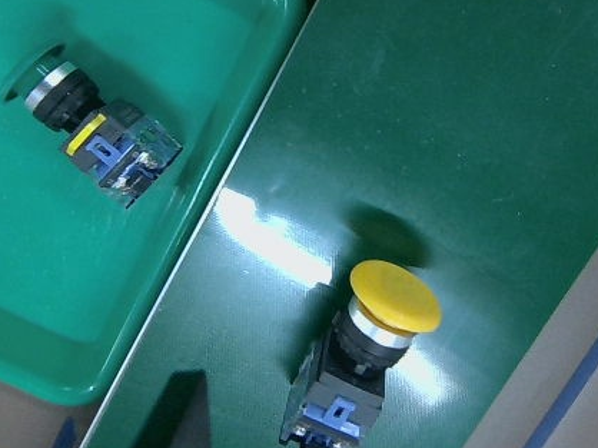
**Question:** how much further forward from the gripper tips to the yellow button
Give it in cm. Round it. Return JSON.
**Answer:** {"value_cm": 9}

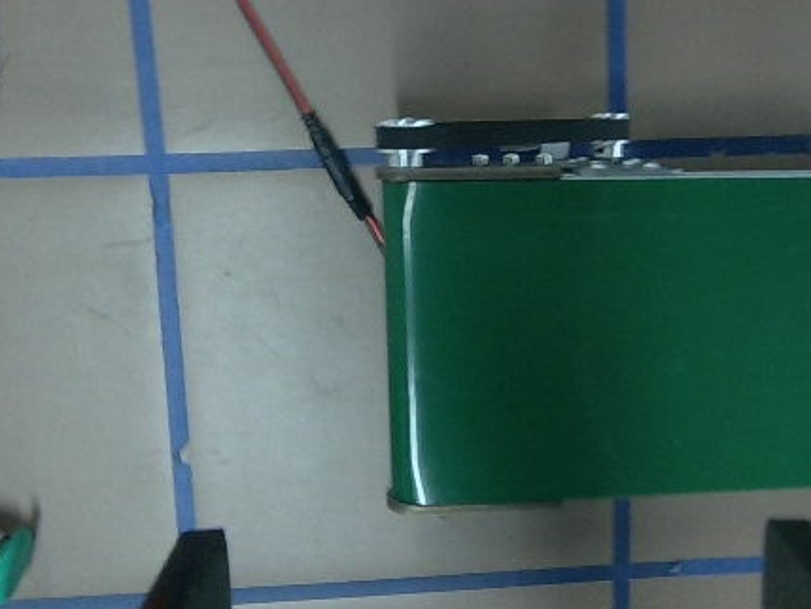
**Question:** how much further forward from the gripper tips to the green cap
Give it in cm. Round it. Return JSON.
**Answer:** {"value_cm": 28}

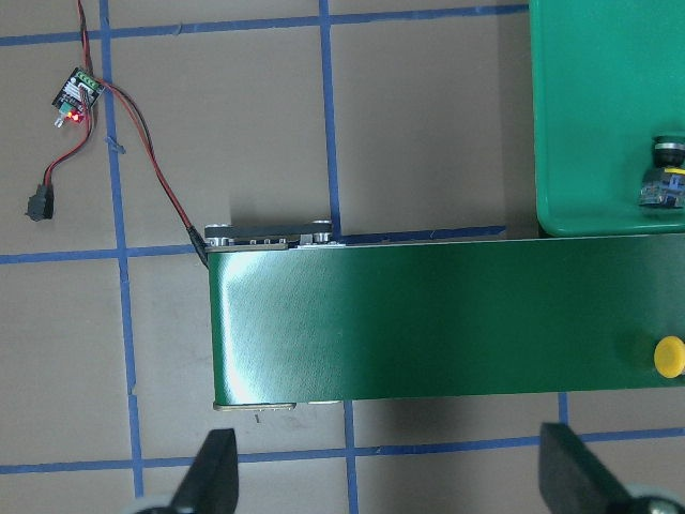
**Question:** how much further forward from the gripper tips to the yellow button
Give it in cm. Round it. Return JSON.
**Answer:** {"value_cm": 30}

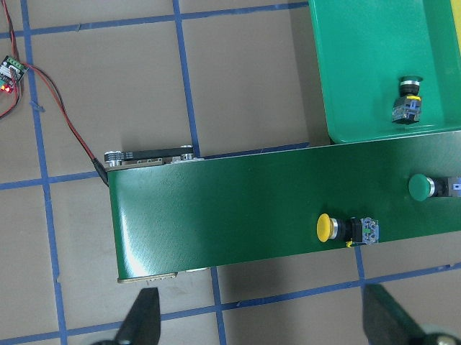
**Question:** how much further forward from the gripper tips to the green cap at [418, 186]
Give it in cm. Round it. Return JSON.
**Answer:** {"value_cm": 32}

